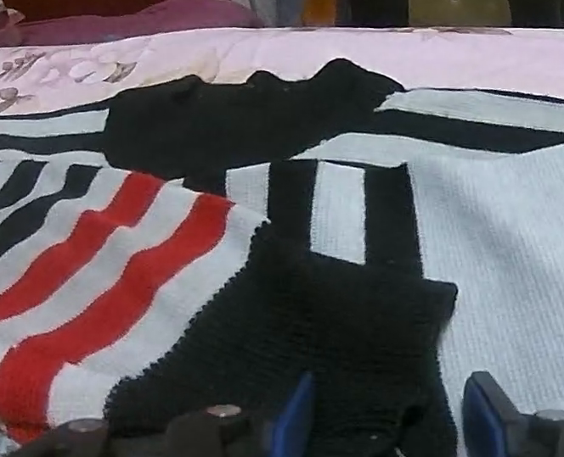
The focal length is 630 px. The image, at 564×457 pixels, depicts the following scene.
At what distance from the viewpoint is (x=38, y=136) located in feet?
1.132

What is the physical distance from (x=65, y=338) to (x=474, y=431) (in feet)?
0.397

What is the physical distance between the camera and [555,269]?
0.563ft

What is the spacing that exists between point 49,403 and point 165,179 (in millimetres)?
127

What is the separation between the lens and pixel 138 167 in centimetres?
28.5

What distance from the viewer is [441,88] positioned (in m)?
0.297

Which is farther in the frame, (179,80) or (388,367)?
(179,80)

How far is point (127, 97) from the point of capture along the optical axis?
0.347 metres

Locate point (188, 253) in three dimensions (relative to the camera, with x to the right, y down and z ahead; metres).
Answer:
(-0.031, 0.008, 0.208)

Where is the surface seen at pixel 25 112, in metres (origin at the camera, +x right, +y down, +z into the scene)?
(-0.176, -0.078, 0.398)

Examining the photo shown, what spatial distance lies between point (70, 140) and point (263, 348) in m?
0.212

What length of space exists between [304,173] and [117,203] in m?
0.073

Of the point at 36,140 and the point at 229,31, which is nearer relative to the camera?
the point at 36,140

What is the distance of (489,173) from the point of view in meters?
0.216

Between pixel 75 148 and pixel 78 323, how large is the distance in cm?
15.6

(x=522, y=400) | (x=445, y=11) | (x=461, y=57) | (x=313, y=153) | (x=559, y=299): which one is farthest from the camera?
(x=445, y=11)

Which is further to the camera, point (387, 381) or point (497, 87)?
point (497, 87)

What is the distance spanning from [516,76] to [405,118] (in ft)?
0.243

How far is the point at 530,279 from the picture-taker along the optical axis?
17.2 cm

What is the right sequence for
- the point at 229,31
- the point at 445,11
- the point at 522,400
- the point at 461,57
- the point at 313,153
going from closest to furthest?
the point at 522,400 < the point at 313,153 < the point at 461,57 < the point at 229,31 < the point at 445,11

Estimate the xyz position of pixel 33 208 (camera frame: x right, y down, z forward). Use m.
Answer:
(-0.104, -0.008, 0.248)

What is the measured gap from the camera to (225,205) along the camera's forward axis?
22.6cm

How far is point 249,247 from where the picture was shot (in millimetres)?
204
